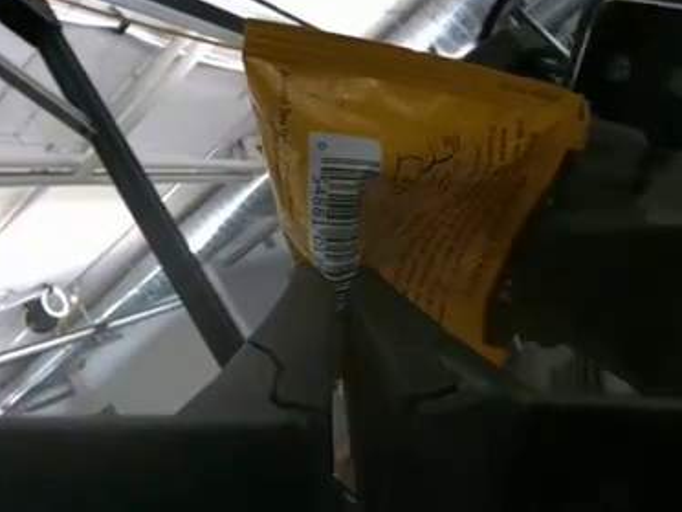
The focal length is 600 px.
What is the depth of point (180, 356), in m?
4.973
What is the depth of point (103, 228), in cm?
432.2
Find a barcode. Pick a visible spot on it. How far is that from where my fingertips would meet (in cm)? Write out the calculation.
Where the fingertips would meet: pixel (330, 291), depth ≈ 10.9 cm
Barcode: pixel (336, 254), depth ≈ 10.3 cm
Forward = object depth - fingertip depth = 10.3 - 10.9 = -0.6 cm
Right of the fingertips ≈ 0.1 cm
Down from the fingertips ≈ -0.8 cm
Straight-line distance = sqrt(forward^2 + right^2 + down^2) = sqrt((-0.6)^2 + 0.1^2 + (-0.8)^2) = 1.0 cm
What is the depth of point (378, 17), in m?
4.026
